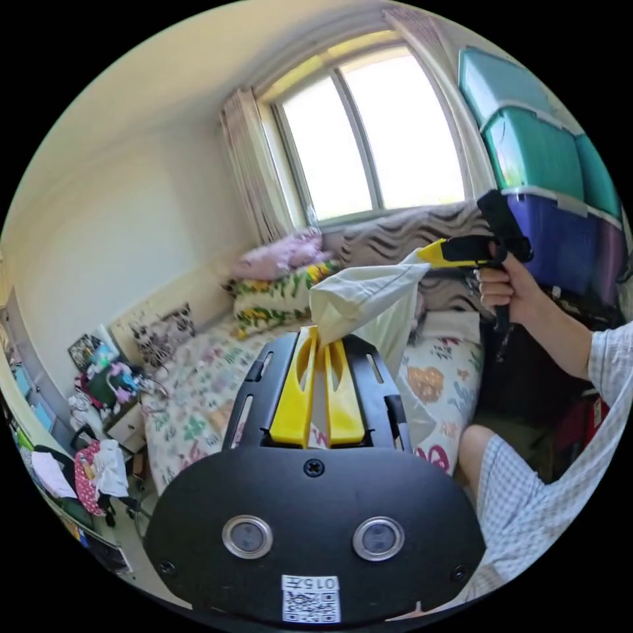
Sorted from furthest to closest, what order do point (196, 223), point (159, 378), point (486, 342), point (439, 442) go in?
point (196, 223)
point (159, 378)
point (486, 342)
point (439, 442)

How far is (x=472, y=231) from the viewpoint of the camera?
727 millimetres

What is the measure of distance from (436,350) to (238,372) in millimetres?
1311

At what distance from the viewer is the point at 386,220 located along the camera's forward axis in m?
1.141

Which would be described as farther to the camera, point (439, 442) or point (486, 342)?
point (486, 342)

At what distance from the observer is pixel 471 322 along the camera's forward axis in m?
0.884

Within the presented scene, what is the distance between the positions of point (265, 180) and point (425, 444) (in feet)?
8.333

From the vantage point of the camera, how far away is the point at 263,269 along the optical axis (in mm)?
1618

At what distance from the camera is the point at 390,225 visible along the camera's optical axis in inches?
43.89

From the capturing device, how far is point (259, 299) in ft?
5.394

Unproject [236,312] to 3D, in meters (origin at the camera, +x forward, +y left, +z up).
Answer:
(1.815, 0.885, 0.104)

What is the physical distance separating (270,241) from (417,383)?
215.7 centimetres

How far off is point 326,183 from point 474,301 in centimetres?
179.0

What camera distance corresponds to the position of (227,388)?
44.41 inches

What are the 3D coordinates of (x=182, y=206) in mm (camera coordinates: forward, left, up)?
(1680, 1763, 1480)

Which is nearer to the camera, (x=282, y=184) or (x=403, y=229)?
(x=403, y=229)

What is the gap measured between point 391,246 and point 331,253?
625mm

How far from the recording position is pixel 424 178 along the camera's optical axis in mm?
1108

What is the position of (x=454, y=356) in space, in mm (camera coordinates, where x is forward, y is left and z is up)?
(849, -731, -187)

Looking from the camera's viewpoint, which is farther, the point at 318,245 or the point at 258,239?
the point at 258,239

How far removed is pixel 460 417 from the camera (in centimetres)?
61.5

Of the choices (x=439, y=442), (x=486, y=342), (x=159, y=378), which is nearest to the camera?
(x=439, y=442)

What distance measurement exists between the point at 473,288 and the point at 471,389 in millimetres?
610
